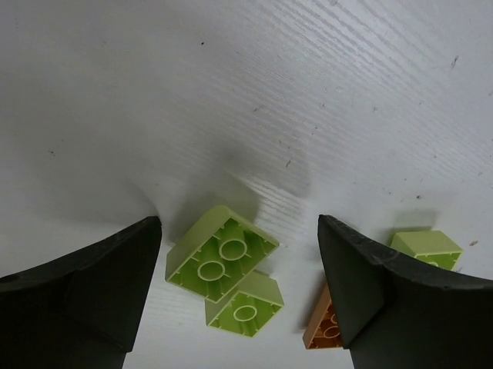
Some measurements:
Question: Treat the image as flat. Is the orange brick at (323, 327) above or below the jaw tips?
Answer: below

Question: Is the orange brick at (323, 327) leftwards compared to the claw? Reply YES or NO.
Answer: NO

